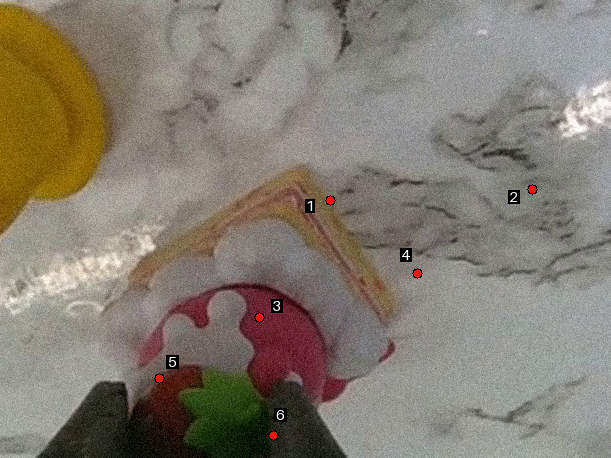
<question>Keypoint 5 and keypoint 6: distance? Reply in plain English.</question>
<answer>The distance of keypoint 5 from keypoint 6 is about 0.030 m.</answer>
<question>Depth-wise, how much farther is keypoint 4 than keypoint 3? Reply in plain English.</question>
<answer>Seen from the camera, keypoint 4 lies further off than keypoint 3 by about 0.038 m.</answer>
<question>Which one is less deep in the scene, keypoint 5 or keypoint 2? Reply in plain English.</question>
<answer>Comparing keypoint 5 with keypoint 2, the nearer to the camera is keypoint 5.</answer>
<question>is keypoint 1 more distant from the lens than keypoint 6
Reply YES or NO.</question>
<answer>YES.</answer>
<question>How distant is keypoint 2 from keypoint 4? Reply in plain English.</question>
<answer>The straight-line distance between keypoint 4 and keypoint 2 is 0.030 m.</answer>
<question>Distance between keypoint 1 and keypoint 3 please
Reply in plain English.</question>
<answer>Going straight from keypoint 1 to keypoint 3 covers 0.042 m.</answer>
